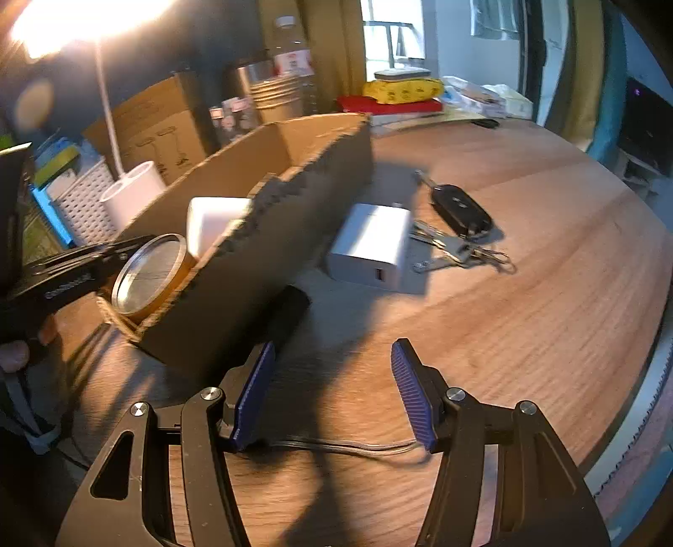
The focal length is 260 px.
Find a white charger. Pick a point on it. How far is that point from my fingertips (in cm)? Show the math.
Where the fingertips would meet: pixel (334, 347), depth: about 12.9 cm
White charger: pixel (368, 251), depth: about 15.8 cm
Forward = object depth - fingertip depth = 15.8 - 12.9 = 2.9 cm
Right of the fingertips: about 2.1 cm
Down from the fingertips: about -5.1 cm
Total distance = sqrt(forward^2 + right^2 + down^2) = sqrt(2.9^2 + 2.1^2 + (-5.1)^2) = 6.2 cm
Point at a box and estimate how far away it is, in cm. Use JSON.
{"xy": [302, 171], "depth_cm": 14.9}
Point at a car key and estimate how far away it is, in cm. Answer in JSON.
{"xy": [466, 217], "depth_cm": 18.3}
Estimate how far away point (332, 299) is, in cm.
17.2
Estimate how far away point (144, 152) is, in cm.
26.4
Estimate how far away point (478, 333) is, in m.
0.14
